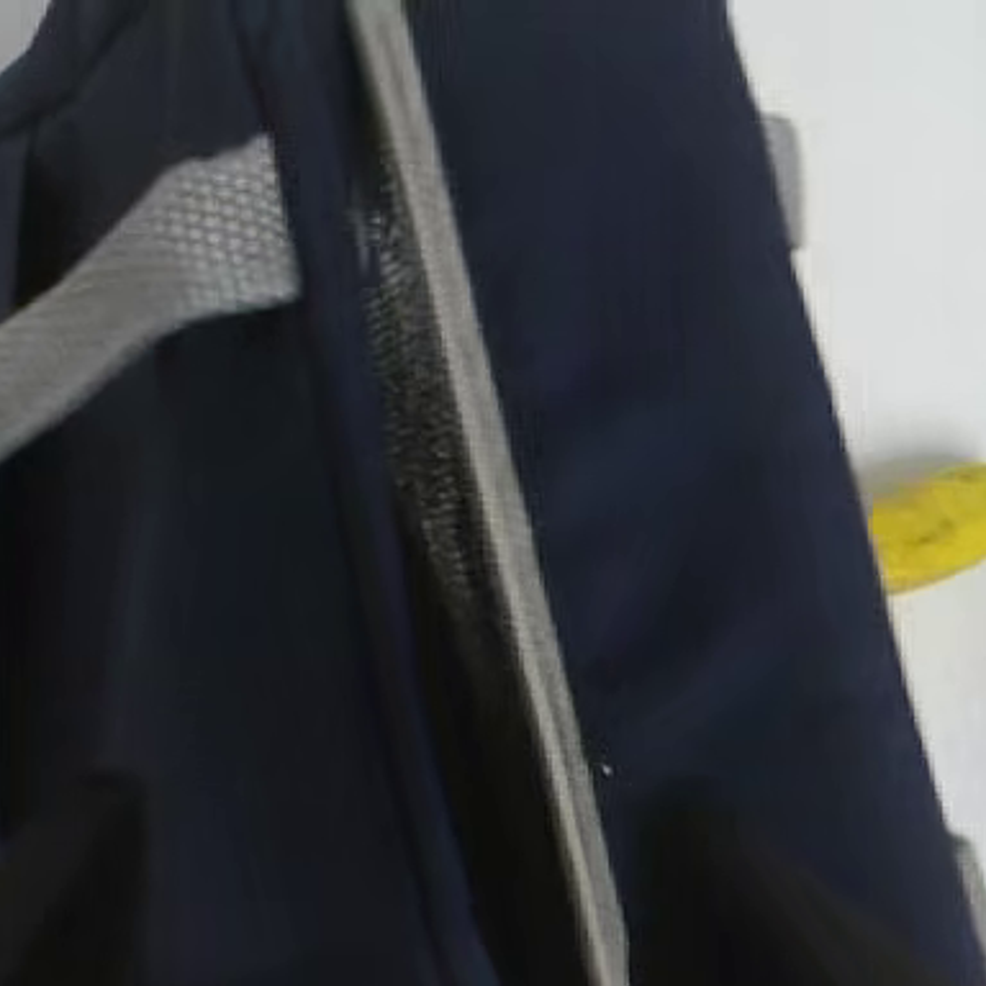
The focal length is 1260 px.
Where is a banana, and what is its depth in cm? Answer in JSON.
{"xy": [959, 514], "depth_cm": 45.8}
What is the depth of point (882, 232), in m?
0.487
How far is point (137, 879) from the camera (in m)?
0.113
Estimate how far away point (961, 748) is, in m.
0.483
